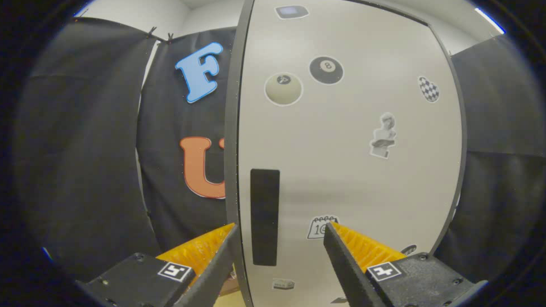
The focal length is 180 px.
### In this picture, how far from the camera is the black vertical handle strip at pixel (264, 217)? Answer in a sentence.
That's 21.2 centimeters.

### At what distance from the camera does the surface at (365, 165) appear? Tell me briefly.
20.4 centimeters or so.

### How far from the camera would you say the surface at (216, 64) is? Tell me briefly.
Around 90.2 centimeters.

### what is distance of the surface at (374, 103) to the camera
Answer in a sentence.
That's 19.9 centimeters.

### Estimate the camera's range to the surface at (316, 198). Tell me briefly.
Roughly 20.8 centimeters.

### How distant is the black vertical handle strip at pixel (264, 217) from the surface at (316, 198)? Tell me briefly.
Somewhere around 6.8 centimeters.

